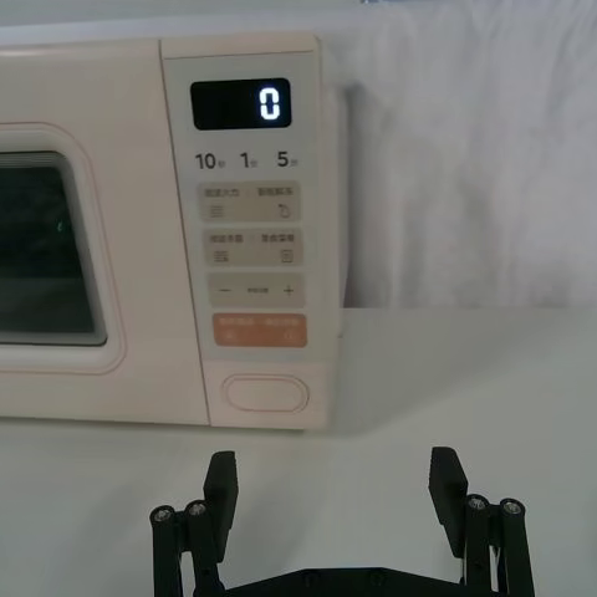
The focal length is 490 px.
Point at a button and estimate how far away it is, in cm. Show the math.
Location: (249, 392)
Edges: (222, 391), (307, 395)
Size in pixels = sqrt((307 - 222)^2 + (395 - 391)^2) = 85 px
Physical size: about 5.5 cm
Distance from the camera = focal length * physical size / size in pixels = 490 * 5.5 / 85 = 31.7 cm
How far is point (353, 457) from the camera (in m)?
0.324
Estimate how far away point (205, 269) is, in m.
0.286
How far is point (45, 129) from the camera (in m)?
0.262
